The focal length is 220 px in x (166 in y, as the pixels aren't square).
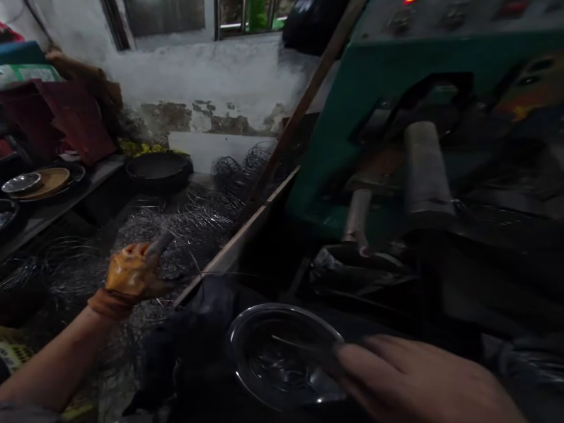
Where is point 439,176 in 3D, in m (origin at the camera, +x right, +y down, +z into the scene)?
(0.180, -0.057, 0.381)

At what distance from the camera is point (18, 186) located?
0.694m

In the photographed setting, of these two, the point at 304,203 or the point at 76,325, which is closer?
the point at 76,325

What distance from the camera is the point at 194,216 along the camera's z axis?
101.4cm

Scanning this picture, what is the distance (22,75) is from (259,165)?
47.78 inches

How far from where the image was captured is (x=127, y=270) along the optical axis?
0.927 feet

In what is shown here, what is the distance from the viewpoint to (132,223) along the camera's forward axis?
1.100 meters

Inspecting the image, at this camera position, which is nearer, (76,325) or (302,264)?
(76,325)

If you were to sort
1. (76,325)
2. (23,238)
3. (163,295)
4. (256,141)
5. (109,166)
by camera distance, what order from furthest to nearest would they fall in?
(256,141), (109,166), (23,238), (163,295), (76,325)

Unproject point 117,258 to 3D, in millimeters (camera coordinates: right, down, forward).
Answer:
(-251, 102, 288)

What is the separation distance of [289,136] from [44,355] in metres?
0.825

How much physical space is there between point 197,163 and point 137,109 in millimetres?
632

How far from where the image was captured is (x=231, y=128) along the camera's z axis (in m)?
1.378

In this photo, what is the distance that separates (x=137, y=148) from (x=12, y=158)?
1.095 m

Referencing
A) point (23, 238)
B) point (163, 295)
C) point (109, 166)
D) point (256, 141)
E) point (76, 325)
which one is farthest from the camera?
point (256, 141)

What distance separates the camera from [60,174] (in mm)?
848

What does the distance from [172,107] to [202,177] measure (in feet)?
2.059

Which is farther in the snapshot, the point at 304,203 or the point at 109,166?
the point at 109,166

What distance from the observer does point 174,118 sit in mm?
1320

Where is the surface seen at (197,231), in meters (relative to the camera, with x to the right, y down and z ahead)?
(-0.371, 0.128, 0.975)

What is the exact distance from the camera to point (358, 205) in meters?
0.655

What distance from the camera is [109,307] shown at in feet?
0.798

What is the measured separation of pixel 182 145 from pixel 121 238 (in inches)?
39.23
